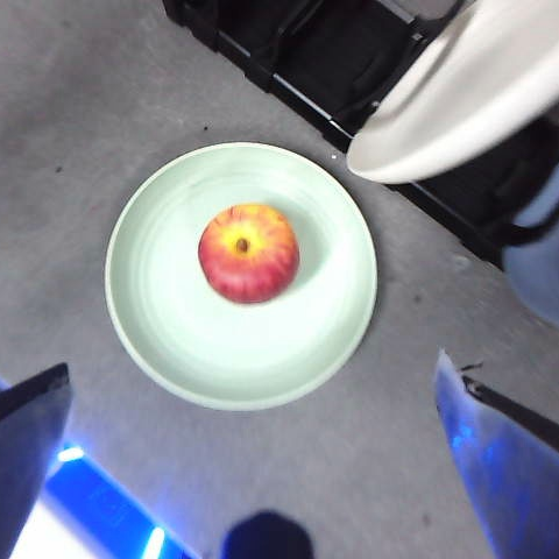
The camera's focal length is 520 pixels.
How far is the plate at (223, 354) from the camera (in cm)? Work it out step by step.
Physical size ≈ 19.8 cm
Opposite edges: (105, 276), (375, 276)
Size in the image = 375 - 105 = 270 px
Distance from the camera = focal length × physical size / size in the image = 520 × 19.8 / 270 = 38.1 cm
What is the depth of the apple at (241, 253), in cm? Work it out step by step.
Physical size ≈ 6.7 cm
Opposite edges: (198, 253), (298, 253)
Size in the image = 298 - 198 = 100 px
Distance from the camera = focal length × physical size / size in the image = 520 × 6.7 / 100 = 34.8 cm
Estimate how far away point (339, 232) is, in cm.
39.9
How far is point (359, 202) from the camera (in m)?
0.415
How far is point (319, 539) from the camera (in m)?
0.386
